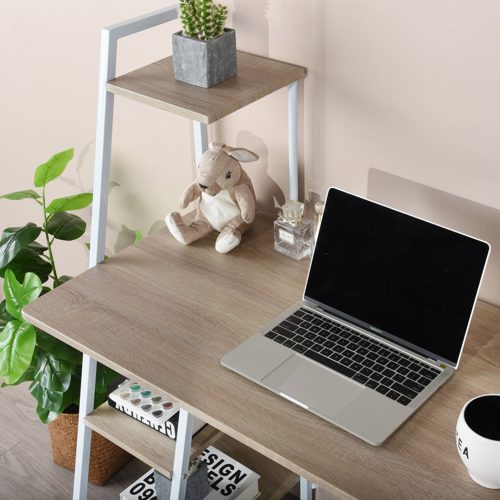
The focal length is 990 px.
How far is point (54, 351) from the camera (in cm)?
199.7
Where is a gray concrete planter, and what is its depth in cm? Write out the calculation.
Pixel: (204, 58)
Endpoints: (173, 61), (235, 55)
Size in pixels = √((235 - 173)² + (61 - 55)²) = 62 px
Physical size ≈ 10.3 cm
Depth = focal length · physical size / size in pixels = 990 · 10.3 / 62 = 164.5 cm
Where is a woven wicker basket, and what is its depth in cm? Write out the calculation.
Pixel: (99, 450)
Endpoints: (48, 425), (119, 470)
Size in pixels = √((119 - 48)² + (470 - 425)²) = 84 px
Physical size ≈ 18.8 cm
Depth = focal length · physical size / size in pixels = 990 · 18.8 / 84 = 221.6 cm
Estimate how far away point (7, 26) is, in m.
2.150
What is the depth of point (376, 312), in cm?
159.1
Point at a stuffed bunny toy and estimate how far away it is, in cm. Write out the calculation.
Pixel: (218, 198)
Endpoints: (188, 244), (237, 147)
Size in pixels = √((237 - 188)² + (244 - 147)²) = 109 px
Physical size ≈ 19.6 cm
Depth = focal length · physical size / size in pixels = 990 · 19.6 / 109 = 178.0 cm
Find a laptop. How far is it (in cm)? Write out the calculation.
Pixel: (371, 317)
Endpoints: (301, 405), (445, 227)
Size in pixels = √((445 - 301)² + (405 - 227)²) = 229 px
Physical size ≈ 35.6 cm
Depth = focal length · physical size / size in pixels = 990 · 35.6 / 229 = 153.9 cm
